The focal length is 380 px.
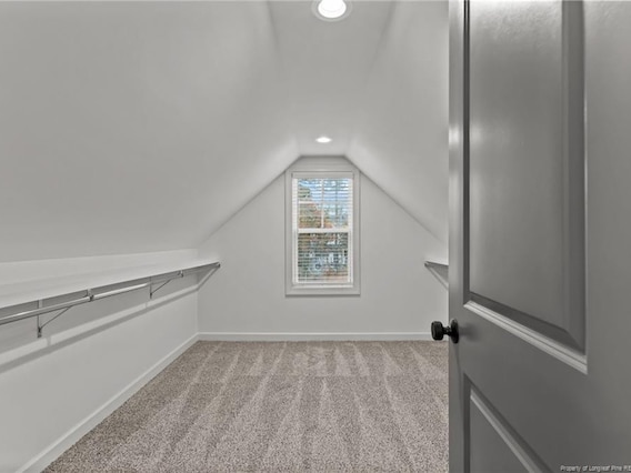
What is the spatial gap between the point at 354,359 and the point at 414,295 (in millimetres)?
1094

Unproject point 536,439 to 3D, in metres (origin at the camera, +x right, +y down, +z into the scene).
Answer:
(0.33, 0.30, 0.55)

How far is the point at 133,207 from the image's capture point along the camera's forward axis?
6.79ft

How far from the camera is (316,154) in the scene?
4.15 m

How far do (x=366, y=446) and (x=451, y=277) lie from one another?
140 cm

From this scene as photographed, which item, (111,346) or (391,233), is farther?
(391,233)

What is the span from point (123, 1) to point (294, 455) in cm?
202

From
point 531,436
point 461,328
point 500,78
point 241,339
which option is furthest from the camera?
point 241,339

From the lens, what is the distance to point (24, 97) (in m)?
1.08

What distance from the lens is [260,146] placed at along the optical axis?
116 inches

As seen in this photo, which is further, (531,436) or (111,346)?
(111,346)

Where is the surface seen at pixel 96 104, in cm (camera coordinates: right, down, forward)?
(-74, -45, 129)

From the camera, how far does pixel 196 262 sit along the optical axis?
372cm

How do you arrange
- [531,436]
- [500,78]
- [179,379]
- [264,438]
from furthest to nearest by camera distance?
[179,379] > [264,438] > [500,78] > [531,436]

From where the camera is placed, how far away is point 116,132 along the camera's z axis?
1.48 meters

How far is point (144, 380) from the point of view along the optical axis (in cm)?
289

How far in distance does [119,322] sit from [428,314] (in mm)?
3016

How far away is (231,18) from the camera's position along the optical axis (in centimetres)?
154

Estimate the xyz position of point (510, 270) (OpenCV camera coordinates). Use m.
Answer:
(0.34, 0.06, 0.64)

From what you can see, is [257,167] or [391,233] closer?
[257,167]

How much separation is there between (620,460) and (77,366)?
2.43 meters

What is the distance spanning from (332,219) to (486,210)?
357 cm

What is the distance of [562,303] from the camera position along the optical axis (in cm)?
50
